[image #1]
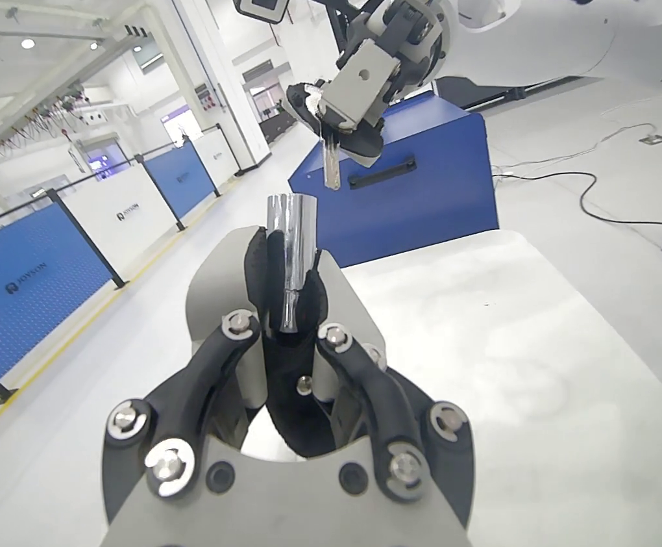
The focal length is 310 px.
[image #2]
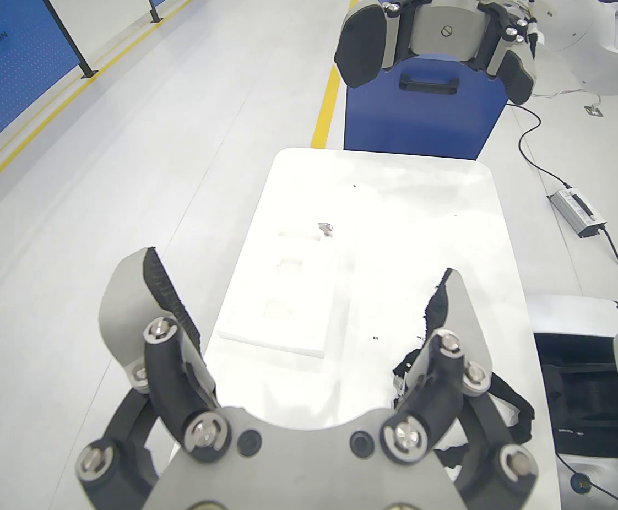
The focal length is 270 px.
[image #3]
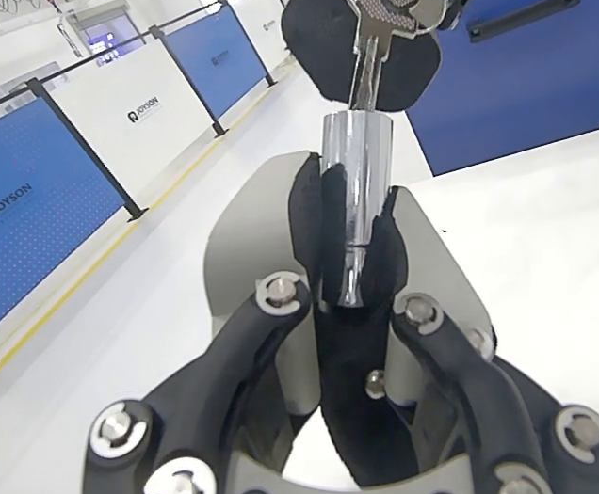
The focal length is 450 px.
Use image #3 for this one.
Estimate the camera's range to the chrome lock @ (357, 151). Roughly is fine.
0.1 metres
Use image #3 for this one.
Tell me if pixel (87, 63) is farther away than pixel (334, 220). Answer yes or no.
Yes
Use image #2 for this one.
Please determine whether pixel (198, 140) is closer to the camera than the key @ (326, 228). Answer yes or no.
No
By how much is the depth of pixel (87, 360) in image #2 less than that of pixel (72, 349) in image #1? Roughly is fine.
1.2 metres
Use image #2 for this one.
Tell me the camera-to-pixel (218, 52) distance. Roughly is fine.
2.6 metres
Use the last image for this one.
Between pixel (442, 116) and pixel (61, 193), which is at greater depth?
Pixel (61, 193)
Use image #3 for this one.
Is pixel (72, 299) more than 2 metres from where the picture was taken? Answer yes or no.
Yes
